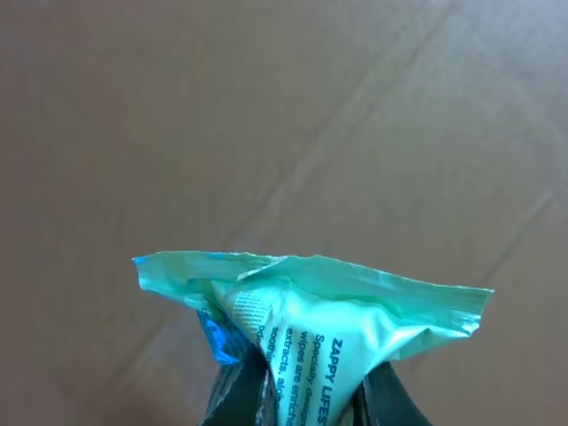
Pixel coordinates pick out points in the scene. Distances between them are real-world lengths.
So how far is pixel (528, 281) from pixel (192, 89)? 248 mm
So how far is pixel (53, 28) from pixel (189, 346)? 221 mm
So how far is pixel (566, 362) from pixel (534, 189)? 115 mm
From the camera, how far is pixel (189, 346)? 250 mm
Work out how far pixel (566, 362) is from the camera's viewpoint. 234 mm
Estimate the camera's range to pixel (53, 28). 256 mm
